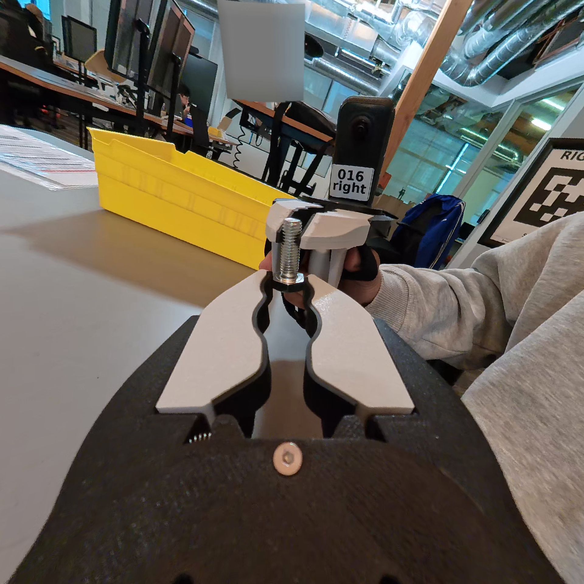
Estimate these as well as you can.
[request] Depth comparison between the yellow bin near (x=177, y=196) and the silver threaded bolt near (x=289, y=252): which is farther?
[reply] The yellow bin.
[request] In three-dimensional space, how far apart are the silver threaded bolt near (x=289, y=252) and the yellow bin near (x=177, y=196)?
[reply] 11.5 in.
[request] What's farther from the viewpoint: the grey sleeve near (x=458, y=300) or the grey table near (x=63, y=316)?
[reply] The grey sleeve.
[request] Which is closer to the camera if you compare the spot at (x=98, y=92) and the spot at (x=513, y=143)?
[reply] The spot at (x=98, y=92).
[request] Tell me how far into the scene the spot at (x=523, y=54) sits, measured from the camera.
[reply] 110.3 in.
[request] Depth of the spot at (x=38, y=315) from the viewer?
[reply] 7.3 in.
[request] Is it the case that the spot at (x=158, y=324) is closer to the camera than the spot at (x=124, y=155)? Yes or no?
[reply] Yes.
